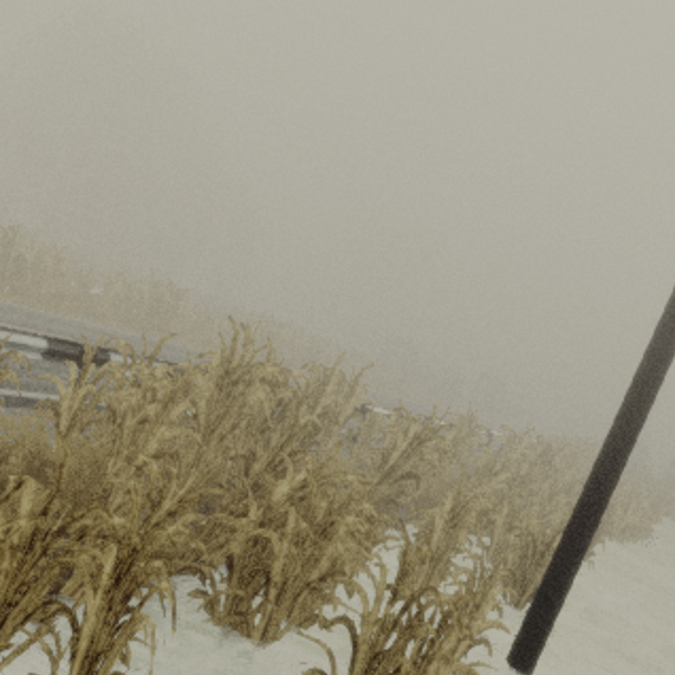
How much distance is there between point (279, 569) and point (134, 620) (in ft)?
6.60

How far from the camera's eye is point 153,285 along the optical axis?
2378 centimetres

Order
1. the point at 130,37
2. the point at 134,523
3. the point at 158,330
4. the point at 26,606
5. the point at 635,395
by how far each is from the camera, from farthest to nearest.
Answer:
the point at 130,37
the point at 158,330
the point at 635,395
the point at 26,606
the point at 134,523

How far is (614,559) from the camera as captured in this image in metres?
18.2

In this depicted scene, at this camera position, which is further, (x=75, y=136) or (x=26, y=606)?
(x=75, y=136)

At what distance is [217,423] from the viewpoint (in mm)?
7161

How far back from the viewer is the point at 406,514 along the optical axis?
36.9 ft

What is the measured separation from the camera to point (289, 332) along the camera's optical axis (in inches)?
1227

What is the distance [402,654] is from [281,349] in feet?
81.0

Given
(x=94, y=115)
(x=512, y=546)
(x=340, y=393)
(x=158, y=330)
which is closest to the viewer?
(x=512, y=546)

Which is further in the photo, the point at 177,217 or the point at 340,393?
the point at 177,217

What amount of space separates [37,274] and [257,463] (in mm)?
15282

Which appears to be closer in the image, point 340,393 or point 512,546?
point 512,546

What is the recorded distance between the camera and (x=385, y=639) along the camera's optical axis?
4.61 meters

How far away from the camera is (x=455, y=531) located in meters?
7.97

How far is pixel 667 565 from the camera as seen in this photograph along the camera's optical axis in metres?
20.6
